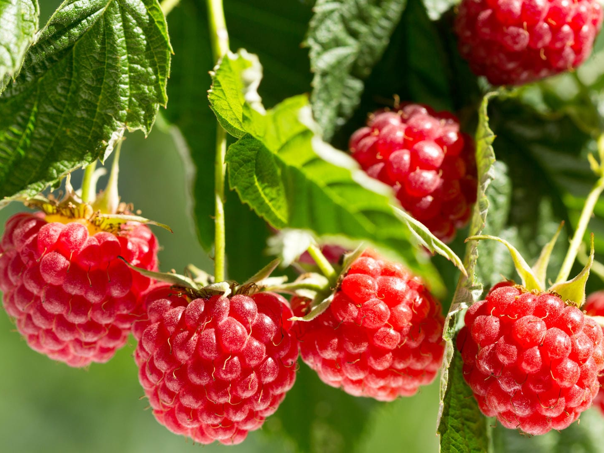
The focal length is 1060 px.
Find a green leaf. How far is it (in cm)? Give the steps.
Position in the image: (466, 281)
Opposite edges: (442, 448), (493, 92)
Size in the image = √((493 - 442)² + (448 - 92)²) = 360 px
Physical size ≈ 4.4 cm
Distance from the camera = focal length · physical size / size in the image = 1060 · 4.4 / 360 = 13.0 cm
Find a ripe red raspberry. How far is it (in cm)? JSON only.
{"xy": [73, 284], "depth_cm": 13.3}
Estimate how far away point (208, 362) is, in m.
0.13
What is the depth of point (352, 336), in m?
0.13
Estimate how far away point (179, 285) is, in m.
0.13
